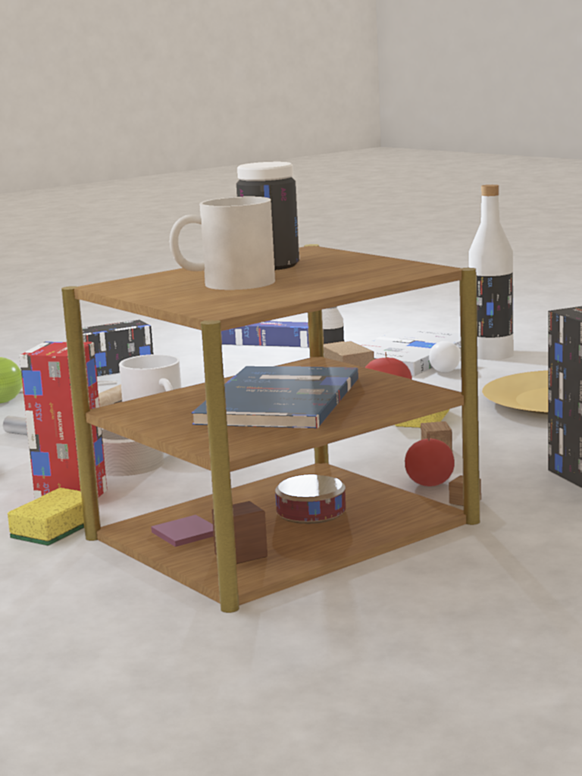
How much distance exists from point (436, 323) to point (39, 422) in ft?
3.780

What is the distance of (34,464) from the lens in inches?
68.78

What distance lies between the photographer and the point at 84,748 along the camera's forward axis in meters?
1.164

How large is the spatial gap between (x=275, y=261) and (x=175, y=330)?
3.837 feet

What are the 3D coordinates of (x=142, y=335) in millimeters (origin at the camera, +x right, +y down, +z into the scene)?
(-265, -94, 2432)

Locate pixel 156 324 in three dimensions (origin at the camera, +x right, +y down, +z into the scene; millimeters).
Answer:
(-278, -131, 2812)

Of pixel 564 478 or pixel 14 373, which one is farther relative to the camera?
pixel 14 373

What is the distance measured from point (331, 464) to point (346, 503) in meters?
0.155

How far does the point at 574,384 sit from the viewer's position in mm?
1710

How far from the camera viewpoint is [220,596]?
141.8 cm

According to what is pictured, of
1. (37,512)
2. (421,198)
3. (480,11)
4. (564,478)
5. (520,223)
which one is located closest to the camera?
(37,512)

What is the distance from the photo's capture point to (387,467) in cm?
184.8

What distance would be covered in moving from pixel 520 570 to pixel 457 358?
85.1cm

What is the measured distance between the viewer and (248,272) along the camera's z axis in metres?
1.499

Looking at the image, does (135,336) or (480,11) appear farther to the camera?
(480,11)

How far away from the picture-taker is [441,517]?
162.2cm

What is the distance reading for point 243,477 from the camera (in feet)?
6.023
